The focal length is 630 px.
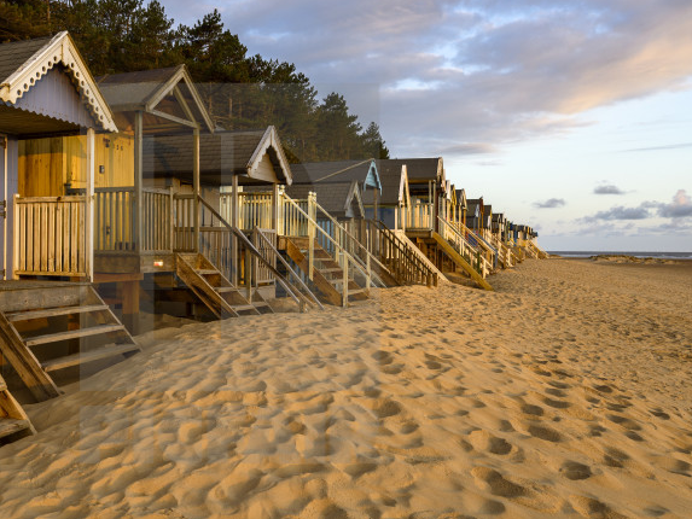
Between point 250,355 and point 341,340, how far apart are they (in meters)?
1.35

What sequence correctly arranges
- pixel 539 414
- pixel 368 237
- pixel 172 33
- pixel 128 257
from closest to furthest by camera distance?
1. pixel 539 414
2. pixel 128 257
3. pixel 368 237
4. pixel 172 33

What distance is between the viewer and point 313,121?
50090mm

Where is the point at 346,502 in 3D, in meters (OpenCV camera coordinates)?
(-0.03, 1.46, 4.00)

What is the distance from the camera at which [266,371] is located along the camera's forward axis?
6756mm

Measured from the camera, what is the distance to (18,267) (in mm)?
8940

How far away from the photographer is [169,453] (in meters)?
4.72

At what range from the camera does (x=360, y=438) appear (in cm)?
499

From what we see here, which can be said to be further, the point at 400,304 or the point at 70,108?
the point at 400,304

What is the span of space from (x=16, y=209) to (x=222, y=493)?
6.71 m

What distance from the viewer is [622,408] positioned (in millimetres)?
6626

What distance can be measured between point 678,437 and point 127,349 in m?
5.88

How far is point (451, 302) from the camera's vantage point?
15.9 metres

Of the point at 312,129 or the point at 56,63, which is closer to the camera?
the point at 56,63

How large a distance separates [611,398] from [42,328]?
8933 millimetres

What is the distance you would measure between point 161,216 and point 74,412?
6183 millimetres

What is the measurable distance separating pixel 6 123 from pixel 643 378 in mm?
9809

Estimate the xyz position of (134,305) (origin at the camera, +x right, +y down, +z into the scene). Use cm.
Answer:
(-381, 84, 1096)

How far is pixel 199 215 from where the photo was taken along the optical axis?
12.1 m

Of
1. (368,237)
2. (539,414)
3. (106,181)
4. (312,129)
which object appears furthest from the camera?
(312,129)

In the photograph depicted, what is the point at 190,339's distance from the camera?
8.67m

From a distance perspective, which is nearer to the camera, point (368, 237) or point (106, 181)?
point (106, 181)

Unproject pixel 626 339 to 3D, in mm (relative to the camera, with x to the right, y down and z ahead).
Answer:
(4757, 1353, 12322)
